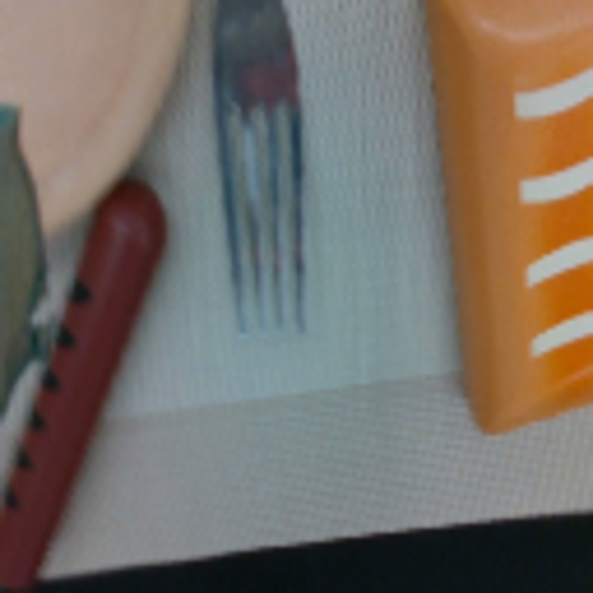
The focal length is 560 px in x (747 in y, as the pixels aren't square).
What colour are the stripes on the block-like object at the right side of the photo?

White

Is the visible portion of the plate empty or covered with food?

Empty

In this picture, how far from the camera is the fork near column 257, row 164? Tell me briefly.

That's 7.0 inches.

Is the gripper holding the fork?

No, it is not

How far does the camera sit from the spot at column 118, row 465? Tell me briefly.

Roughly 8.1 inches.

Compute the depth of the sausage stick near column 71, row 372 in camera coordinates. Tell me briefly.

It's about 7.2 inches away.

